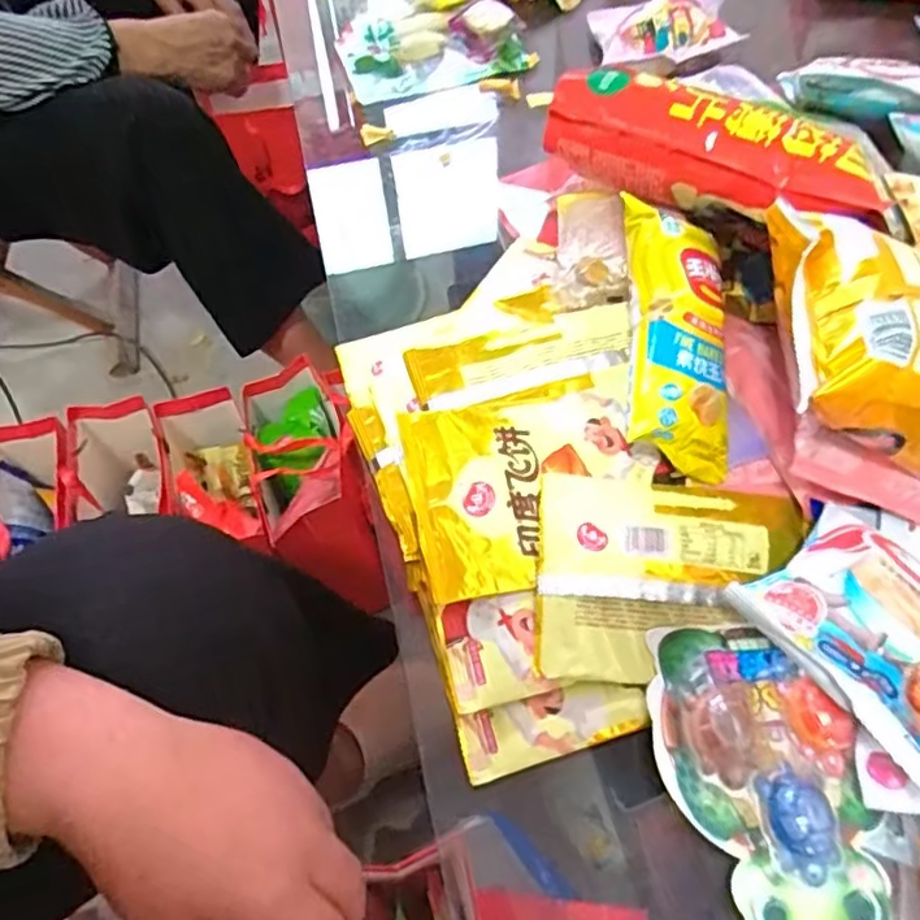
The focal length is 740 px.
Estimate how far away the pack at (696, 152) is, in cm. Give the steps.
Endpoints: (547, 113), (890, 202)
Real size ≈ 21.3 cm
Size in pixels = √((890 - 547)² + (202 - 113)²) = 354 px
Distance from the camera = focal length × real size / size in pixels = 740 × 21.3 / 354 = 44.5 cm
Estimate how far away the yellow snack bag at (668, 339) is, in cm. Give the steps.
Endpoints: (671, 212), (679, 472)
Real size ≈ 14.0 cm
Size in pixels = √((679 - 671)² + (472 - 212)²) = 260 px
Distance from the camera = focal length × real size / size in pixels = 740 × 14.0 / 260 = 39.8 cm
